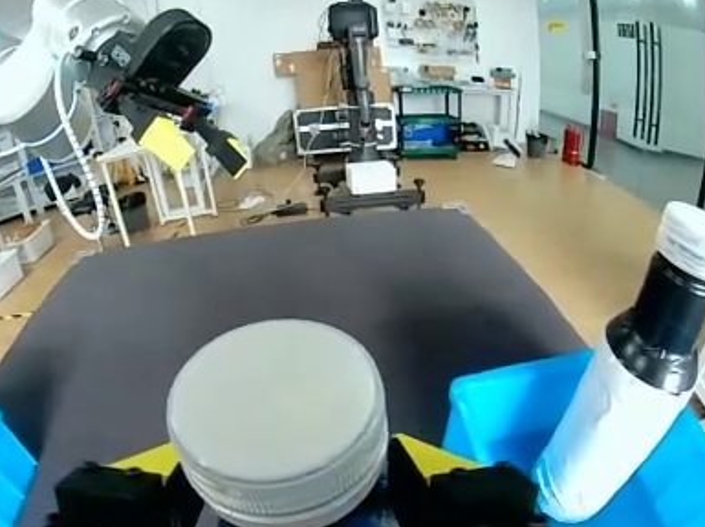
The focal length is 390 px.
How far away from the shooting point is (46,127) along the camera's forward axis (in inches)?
13.27

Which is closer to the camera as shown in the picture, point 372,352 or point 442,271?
point 372,352

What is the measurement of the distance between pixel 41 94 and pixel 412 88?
146.66 inches

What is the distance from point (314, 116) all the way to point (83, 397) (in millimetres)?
3275

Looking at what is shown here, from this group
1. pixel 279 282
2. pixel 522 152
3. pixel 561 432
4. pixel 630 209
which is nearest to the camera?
pixel 561 432

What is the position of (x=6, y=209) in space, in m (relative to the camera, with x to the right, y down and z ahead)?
(-3.967, -0.778, 3.143)

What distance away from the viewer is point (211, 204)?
2717mm

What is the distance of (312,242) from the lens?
0.554 m

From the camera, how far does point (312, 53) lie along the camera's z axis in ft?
11.007

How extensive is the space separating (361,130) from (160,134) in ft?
7.319

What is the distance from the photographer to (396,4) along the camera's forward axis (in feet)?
11.187

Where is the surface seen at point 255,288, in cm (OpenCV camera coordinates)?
(-11.6, 2.9, 45.5)

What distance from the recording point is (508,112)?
3995mm

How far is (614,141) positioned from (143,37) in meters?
4.087

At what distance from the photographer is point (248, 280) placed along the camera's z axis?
0.469 m

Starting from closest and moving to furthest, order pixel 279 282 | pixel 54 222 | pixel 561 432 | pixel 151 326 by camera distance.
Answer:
pixel 561 432 < pixel 151 326 < pixel 279 282 < pixel 54 222

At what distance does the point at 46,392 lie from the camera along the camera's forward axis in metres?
0.291

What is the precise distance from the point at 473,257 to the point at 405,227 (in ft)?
0.402

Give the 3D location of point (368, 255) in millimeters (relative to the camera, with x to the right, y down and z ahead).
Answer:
(22, -11, 514)

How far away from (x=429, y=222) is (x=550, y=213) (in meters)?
2.317

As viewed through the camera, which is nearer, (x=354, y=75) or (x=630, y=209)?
(x=354, y=75)

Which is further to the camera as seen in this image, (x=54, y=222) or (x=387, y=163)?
(x=54, y=222)

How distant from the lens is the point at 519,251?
206.9 centimetres
